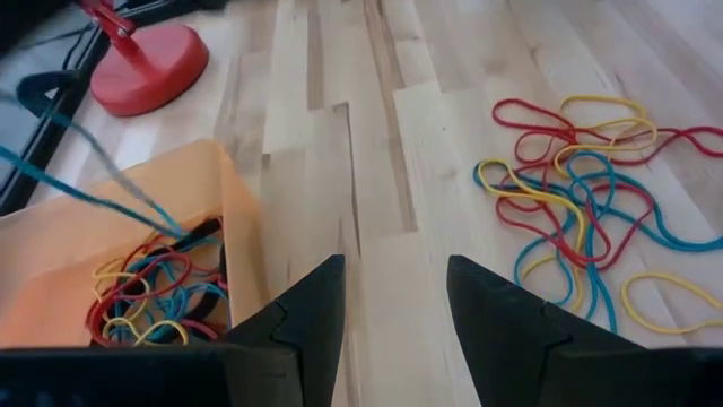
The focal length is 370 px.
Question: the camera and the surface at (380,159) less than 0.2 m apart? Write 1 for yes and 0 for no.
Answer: 0

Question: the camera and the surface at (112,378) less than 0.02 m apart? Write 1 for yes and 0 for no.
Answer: 0

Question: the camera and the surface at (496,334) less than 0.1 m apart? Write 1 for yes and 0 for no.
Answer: 1

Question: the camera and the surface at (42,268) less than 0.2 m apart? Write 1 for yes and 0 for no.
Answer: 0

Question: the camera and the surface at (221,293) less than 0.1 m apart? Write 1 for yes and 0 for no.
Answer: 0

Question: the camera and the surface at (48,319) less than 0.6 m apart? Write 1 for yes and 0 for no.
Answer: 1

